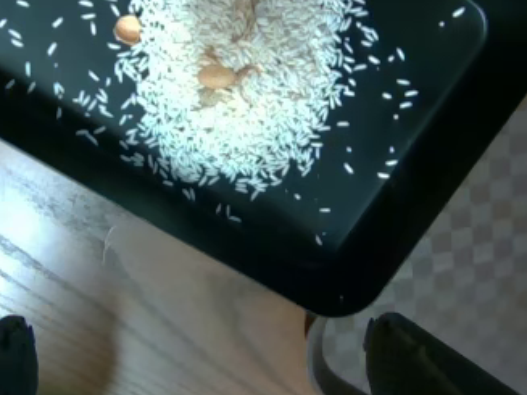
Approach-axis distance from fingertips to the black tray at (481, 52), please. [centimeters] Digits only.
20.2
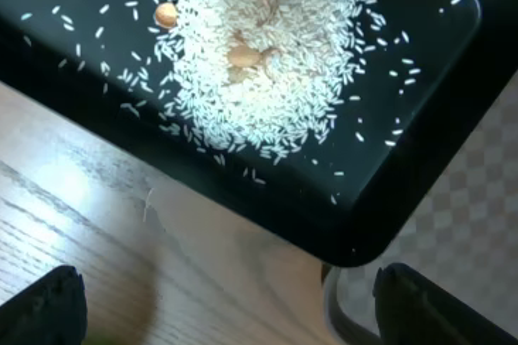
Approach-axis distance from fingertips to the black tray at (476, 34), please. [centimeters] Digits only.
20.2
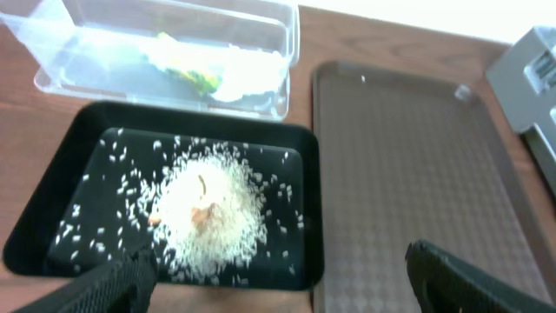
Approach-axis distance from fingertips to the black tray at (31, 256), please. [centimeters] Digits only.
11.3
